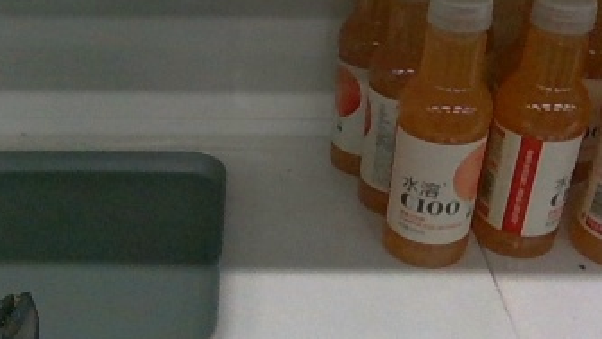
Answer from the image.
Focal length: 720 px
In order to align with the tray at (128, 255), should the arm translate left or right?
left
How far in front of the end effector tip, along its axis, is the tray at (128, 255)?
about 33.8 cm
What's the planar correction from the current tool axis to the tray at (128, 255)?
11.2 cm to the left, 25.9 cm down
